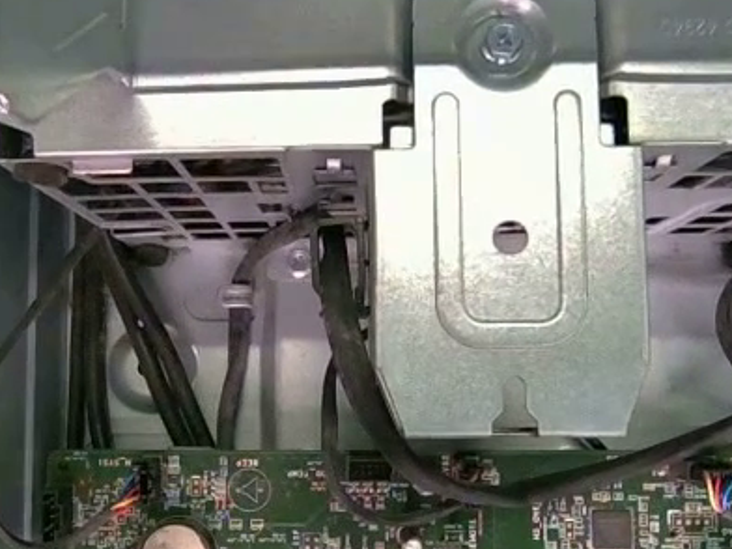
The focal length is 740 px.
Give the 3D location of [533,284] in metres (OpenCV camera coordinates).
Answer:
(0.030, 0.002, 0.136)

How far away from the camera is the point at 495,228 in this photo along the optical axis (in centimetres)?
13.8

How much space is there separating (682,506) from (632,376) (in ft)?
0.330

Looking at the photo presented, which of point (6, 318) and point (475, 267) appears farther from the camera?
point (6, 318)

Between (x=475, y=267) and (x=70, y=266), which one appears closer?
(x=475, y=267)

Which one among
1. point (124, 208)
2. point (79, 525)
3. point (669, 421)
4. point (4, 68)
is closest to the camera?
point (4, 68)

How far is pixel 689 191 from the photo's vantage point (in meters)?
0.178

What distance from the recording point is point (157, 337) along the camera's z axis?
0.728ft

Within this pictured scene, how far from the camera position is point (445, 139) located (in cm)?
14.1

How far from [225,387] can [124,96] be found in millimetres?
109

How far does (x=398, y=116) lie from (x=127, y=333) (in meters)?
0.121

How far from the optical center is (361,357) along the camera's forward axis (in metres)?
0.142

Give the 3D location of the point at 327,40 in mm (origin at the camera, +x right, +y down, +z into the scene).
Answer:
(-7, -44, 143)

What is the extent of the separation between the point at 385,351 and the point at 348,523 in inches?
3.72

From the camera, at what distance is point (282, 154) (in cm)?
14.4

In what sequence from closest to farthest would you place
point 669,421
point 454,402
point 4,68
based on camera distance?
point 4,68 < point 454,402 < point 669,421

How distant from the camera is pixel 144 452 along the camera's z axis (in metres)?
0.210

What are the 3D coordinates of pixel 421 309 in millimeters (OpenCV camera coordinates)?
(10, 6, 135)

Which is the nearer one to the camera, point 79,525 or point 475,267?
point 475,267

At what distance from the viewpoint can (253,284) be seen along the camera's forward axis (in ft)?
0.760

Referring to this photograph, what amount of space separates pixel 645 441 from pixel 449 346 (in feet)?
0.401

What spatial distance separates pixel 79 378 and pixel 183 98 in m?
0.121

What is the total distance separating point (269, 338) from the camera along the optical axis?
230 mm
